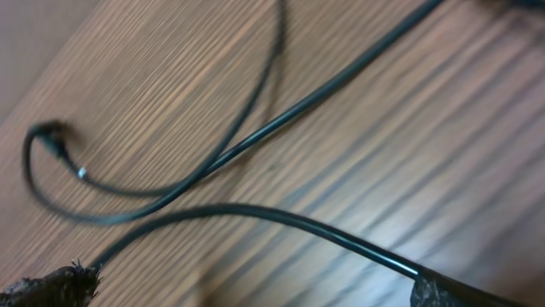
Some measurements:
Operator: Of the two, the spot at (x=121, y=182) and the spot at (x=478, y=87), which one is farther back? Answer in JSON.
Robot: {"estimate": "spot at (x=121, y=182)"}
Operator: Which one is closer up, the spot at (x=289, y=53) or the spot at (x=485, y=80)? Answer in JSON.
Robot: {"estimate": "spot at (x=485, y=80)"}
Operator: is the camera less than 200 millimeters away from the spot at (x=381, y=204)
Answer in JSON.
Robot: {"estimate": true}
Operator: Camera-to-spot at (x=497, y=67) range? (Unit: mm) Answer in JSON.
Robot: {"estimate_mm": 114}
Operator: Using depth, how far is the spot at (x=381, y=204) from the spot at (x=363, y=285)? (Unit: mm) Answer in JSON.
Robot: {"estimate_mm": 27}
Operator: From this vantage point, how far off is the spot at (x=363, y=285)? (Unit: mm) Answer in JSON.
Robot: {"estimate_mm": 108}
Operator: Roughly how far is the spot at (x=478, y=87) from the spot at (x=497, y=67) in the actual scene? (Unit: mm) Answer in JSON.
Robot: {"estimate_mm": 9}
